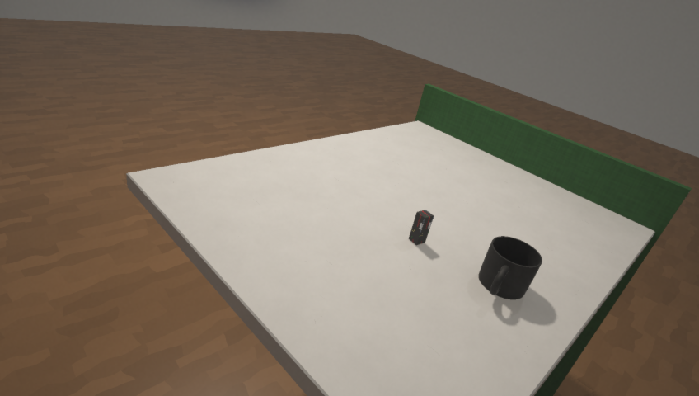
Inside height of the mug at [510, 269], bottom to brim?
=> 2.3 inches.
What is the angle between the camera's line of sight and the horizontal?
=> 29°.
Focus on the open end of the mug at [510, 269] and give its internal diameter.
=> 2.6 inches.
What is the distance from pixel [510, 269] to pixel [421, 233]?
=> 5.6 inches.
